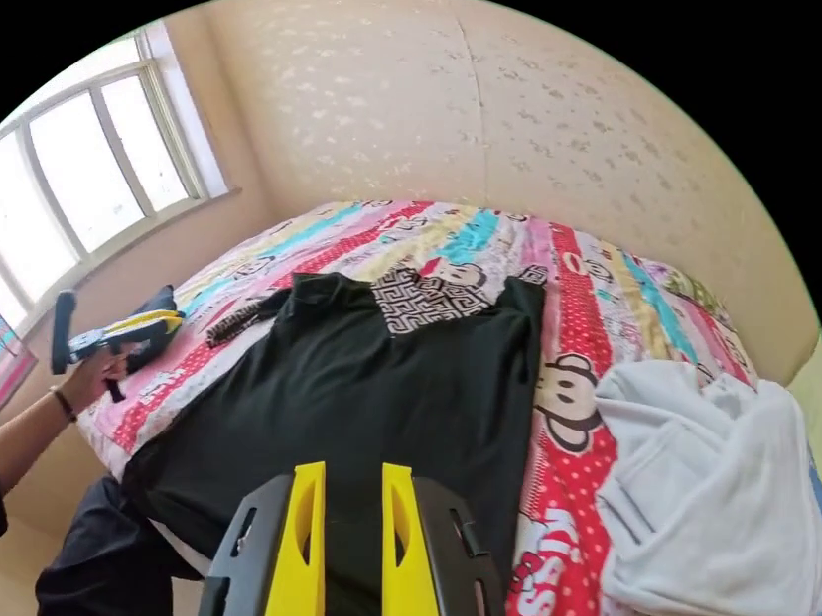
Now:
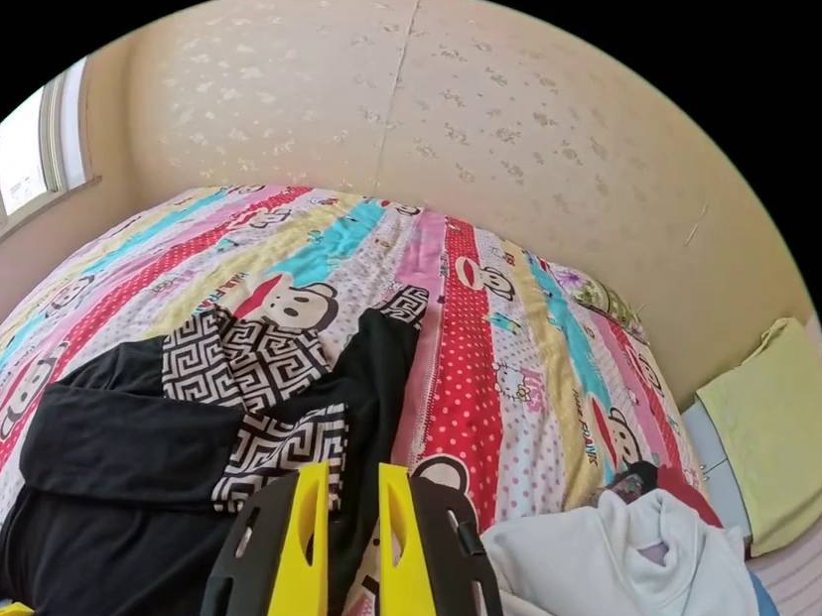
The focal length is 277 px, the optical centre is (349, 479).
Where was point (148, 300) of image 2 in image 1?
[341, 267]
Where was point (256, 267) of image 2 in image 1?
[419, 252]
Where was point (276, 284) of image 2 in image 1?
[439, 261]
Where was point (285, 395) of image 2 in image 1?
[466, 314]
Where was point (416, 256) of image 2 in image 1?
[532, 251]
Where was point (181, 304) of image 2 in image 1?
[372, 268]
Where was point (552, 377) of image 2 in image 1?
[646, 331]
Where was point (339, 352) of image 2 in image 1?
[495, 298]
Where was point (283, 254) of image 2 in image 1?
[435, 245]
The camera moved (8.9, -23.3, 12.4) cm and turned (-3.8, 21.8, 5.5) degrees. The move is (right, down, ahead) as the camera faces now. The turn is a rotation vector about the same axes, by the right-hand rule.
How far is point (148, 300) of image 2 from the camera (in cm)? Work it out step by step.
Match in image 1: (341, 267)
Lens distortion: too large to triangulate
Estimated depth ≈ 36.8 cm
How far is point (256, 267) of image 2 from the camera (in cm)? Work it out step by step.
Match in image 1: (419, 252)
Lens distortion: too large to triangulate
Estimated depth ≈ 43.4 cm
